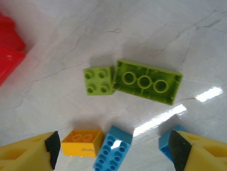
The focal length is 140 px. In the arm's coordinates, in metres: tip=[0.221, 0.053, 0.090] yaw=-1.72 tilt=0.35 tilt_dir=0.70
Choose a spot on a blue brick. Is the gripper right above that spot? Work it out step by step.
Blue brick: at (112, 150)
Where the gripper would land: (131, 99)
Offset right in the image: about -0.020 m
Offset up in the image: about -0.062 m
Image right, in the arm's axes = (cos(yaw), sin(yaw)) = (cos(-1.72), sin(-1.72)) = (-0.149, -0.989)
Image up, in the arm's axes = (-sin(yaw), cos(yaw)) = (0.989, -0.149)
Move = offset right * image right + offset up * image up = -0.020 * (-0.149, -0.989) + (-0.062) * (0.989, -0.149) = (-0.058, 0.029) m
Target = tip + move = (0.221, 0.053) + (-0.058, 0.029) = (0.163, 0.082) m
Length of the move = sqrt((-0.058)^2 + 0.029^2) = 0.065 m
Lined up (within 0.02 m)? 0.065 >= 0.02, so no
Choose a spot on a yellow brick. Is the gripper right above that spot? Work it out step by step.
Yellow brick: at (82, 143)
Where the gripper would land: (131, 99)
Offset right in the image: about -0.055 m
Offset up in the image: about -0.051 m
Image right, in the arm's axes = (cos(yaw), sin(yaw)) = (cos(-1.72), sin(-1.72)) = (-0.149, -0.989)
Image up, in the arm's axes = (-sin(yaw), cos(yaw)) = (0.989, -0.149)
Move = offset right * image right + offset up * image up = -0.055 * (-0.149, -0.989) + (-0.051) * (0.989, -0.149) = (-0.042, 0.062) m
Target = tip + move = (0.221, 0.053) + (-0.042, 0.062) = (0.179, 0.115) m
Length of the move = sqrt((-0.042)^2 + 0.062^2) = 0.075 m
Lined up (within 0.02 m)? 0.075 >= 0.02, so no
